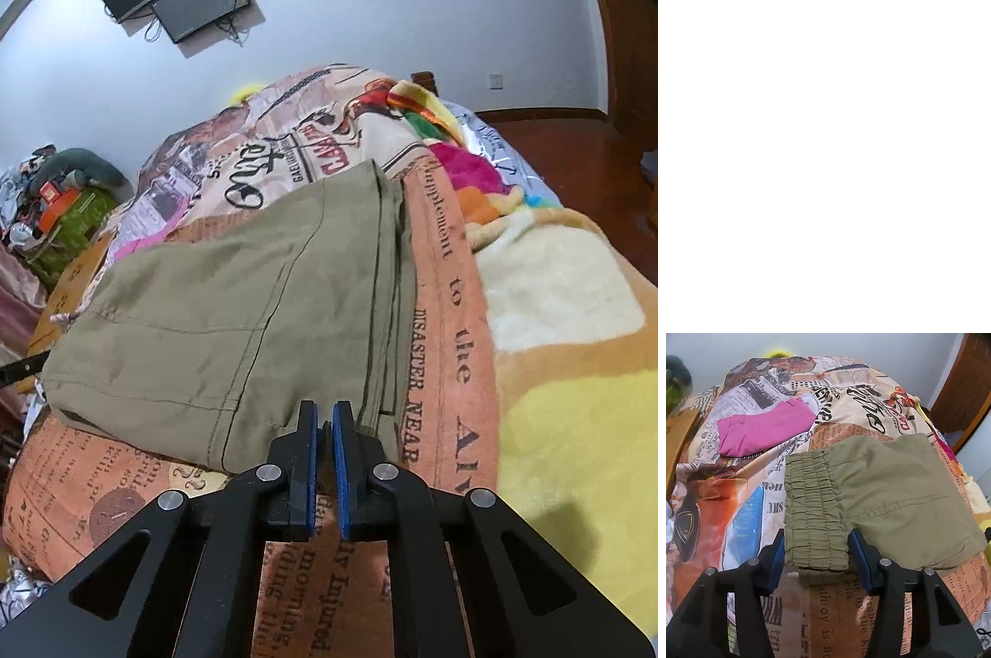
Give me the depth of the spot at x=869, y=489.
Around 6.0 in
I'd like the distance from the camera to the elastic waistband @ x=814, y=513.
Around 5.4 in
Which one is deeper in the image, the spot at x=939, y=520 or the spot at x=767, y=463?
The spot at x=767, y=463
